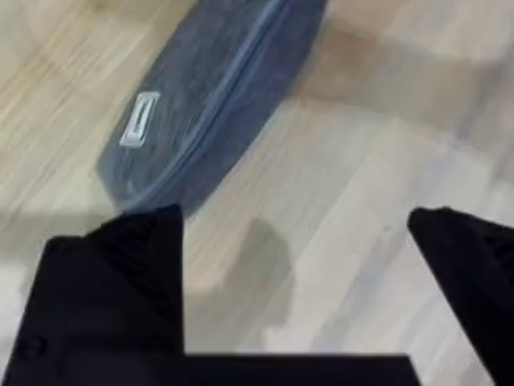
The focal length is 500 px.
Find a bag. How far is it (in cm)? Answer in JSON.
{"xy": [216, 67], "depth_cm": 29.7}
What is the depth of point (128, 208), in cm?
30.1
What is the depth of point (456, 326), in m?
0.402
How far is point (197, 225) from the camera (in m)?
0.365
